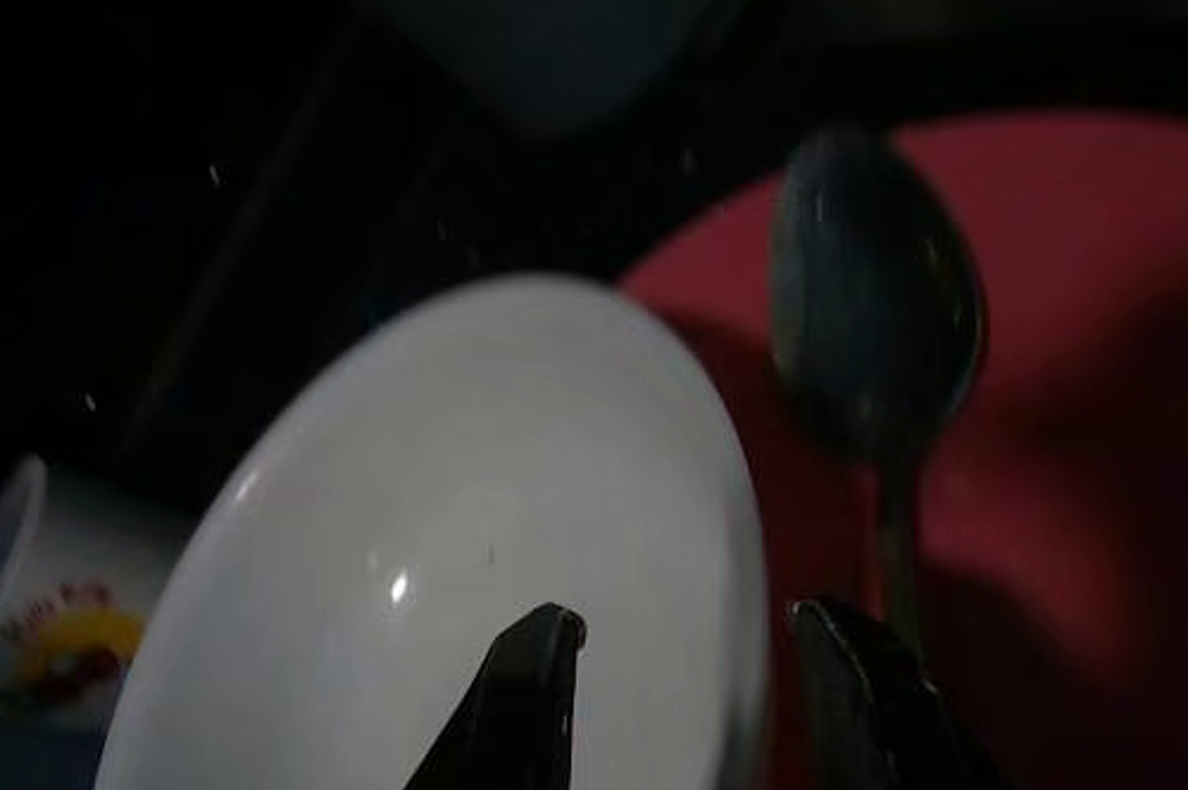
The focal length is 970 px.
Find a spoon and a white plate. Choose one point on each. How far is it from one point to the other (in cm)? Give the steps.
Spoon: at (877, 286), depth ≈ 14.2 cm
White plate: at (522, 450), depth ≈ 18.9 cm
Gap across the image ≈ 6.1 cm
Depth gap = 18.9 - 14.2 = 4.7 cm
Total distance = √(gap across the image² + depth gap²) = √(6.1² + 4.7²) = 7.7 cm
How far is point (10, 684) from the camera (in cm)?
29.6
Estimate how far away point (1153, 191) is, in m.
0.14
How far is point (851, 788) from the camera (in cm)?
8.0
